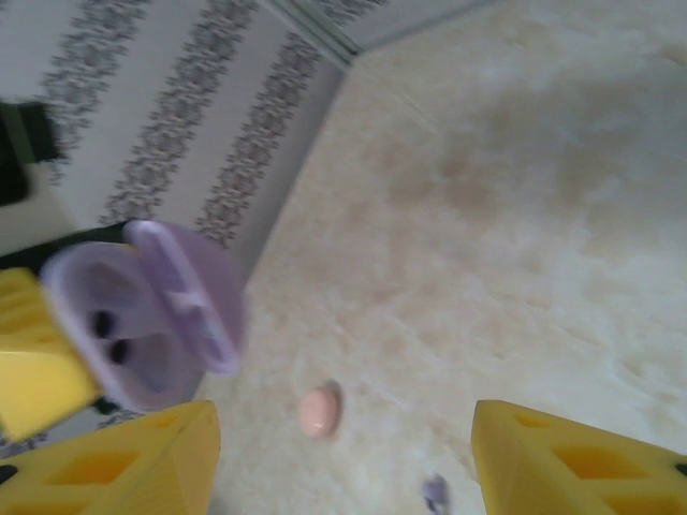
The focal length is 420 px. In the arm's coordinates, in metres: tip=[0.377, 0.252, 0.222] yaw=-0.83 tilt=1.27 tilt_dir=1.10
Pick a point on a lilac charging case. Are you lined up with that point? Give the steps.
Lilac charging case: at (148, 308)
Where the gripper would land if it went straight down: (675, 507)
Error right in the image ≈ -0.044 m
Error up in the image ≈ 0.035 m
Image right, in the arm's axes = (cos(yaw), sin(yaw)) = (cos(-0.83), sin(-0.83)) = (0.675, -0.738)
Image up, in the arm's axes = (-sin(yaw), cos(yaw)) = (0.738, 0.675)
Move = error right × image right + error up × image up = -0.044 × (0.675, -0.738) + 0.035 × (0.738, 0.675) = (-0.004, 0.056) m
Target = tip + move = (0.377, 0.252) + (-0.004, 0.056) = (0.373, 0.308) m
Length of the move = √((-0.004)² + 0.056²) = 0.056 m
Lined up (within 0.02 m)? 0.056 ≥ 0.02, so no
